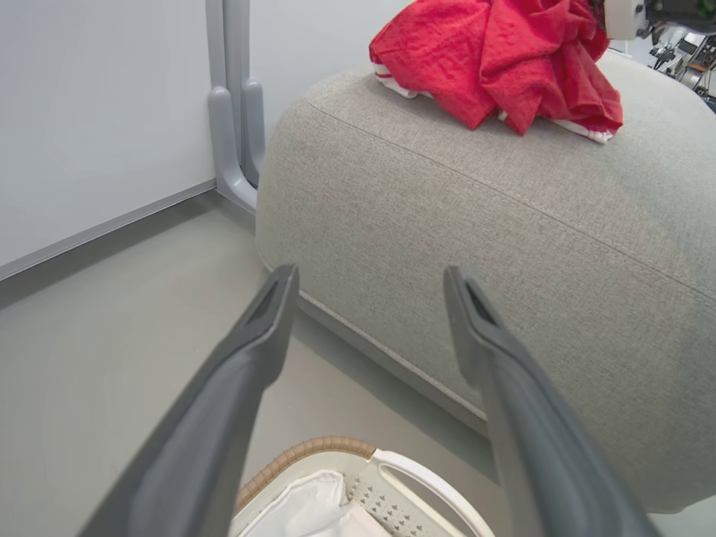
I want the depth gap: how far behind the grey seat at x=553, y=283 is the spot at pixel x=714, y=86? Measure in cm.
195.0 centimetres.
Based on this photo, what's the distance between the basket at x=361, y=478 and the grey seat at x=553, y=283? Measure in cm.
22.3 centimetres.
How far apart are the spot at pixel x=517, y=106 and the spot at pixel x=348, y=324 in real space, point to point? Measure in cm.
26.7 centimetres.
I want to know how far the spot at pixel x=517, y=106 is from the camera. Measure in cm.
30.4 centimetres.
Now find how far the spot at pixel x=388, y=236 is from the spot at pixel x=714, y=86. Measure in cm.
313.5 centimetres.
